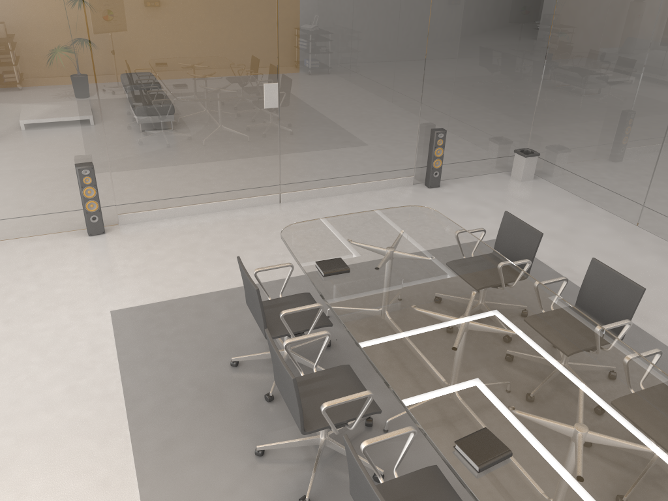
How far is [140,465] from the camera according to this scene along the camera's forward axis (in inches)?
126

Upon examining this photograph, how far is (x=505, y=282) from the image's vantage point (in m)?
3.68

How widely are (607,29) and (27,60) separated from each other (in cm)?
572

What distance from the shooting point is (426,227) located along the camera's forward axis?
14.3ft

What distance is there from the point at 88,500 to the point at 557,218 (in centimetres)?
528

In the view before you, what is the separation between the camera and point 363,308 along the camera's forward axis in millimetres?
3368

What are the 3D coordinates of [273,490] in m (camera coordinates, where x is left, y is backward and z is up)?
(0.32, -3.09, -1.28)

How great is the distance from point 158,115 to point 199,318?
2.19 metres

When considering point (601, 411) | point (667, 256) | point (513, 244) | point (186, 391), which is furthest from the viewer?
point (667, 256)

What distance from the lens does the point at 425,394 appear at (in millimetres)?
2737

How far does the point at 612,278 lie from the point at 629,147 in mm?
3083

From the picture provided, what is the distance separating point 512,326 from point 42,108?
437 cm

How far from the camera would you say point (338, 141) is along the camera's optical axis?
641cm

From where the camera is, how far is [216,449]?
332 centimetres

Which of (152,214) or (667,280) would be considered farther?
(152,214)

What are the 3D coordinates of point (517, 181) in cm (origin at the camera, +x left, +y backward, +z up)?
(-232, -731, 87)

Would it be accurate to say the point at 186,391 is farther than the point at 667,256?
No

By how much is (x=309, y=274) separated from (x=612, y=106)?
4.45 metres

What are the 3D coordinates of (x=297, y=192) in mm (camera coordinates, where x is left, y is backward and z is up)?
(413, -6490, 648)

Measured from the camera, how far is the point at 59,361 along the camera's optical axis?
397 cm

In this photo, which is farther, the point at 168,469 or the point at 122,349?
the point at 122,349

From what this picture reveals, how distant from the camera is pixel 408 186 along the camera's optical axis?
7.05m

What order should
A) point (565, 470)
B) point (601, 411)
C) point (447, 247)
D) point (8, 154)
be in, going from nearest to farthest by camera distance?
point (565, 470), point (601, 411), point (447, 247), point (8, 154)
